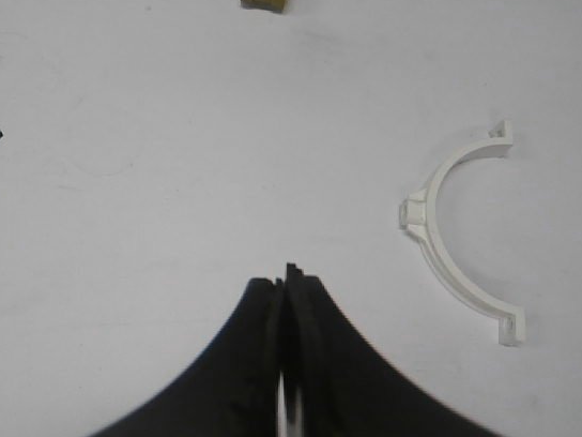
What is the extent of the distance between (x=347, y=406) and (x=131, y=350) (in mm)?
261

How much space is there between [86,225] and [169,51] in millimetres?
139

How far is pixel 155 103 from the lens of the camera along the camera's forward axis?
1.175ft

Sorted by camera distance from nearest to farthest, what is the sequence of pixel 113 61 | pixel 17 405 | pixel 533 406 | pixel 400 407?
1. pixel 400 407
2. pixel 17 405
3. pixel 533 406
4. pixel 113 61

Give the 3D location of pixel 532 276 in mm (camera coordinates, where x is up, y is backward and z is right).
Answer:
(-38, -353, 158)

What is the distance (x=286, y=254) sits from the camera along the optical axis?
1.105ft

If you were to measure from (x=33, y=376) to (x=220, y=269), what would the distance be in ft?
0.39

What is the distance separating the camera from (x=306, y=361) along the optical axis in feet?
0.29

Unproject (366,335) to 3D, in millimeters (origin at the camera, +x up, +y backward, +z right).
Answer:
(-71, -327, 46)

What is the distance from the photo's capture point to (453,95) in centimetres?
39.2

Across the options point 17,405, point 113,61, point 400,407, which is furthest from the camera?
point 113,61

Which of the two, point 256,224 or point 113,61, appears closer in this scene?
point 256,224

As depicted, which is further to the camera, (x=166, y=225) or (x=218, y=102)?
(x=218, y=102)

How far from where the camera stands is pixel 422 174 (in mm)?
368

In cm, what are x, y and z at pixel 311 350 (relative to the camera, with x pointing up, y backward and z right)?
(-2.2, -8.8, 0.3)

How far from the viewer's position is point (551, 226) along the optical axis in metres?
0.37

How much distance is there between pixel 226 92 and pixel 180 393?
317 millimetres

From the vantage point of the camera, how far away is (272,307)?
0.11 m

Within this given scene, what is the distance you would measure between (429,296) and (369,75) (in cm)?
16.6

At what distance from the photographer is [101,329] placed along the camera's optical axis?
30.7cm

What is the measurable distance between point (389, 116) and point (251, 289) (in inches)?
11.31

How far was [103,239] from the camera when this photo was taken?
32.4 cm
